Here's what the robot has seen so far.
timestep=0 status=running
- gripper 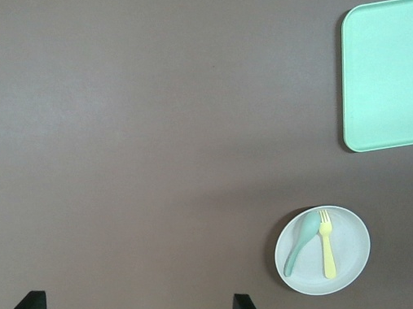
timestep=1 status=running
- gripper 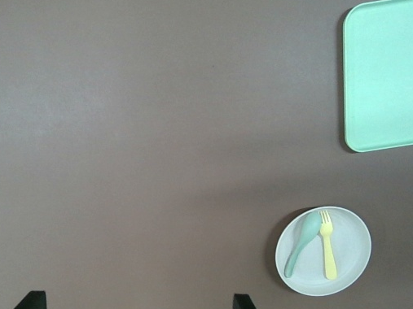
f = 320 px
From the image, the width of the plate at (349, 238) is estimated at 19.8 cm.
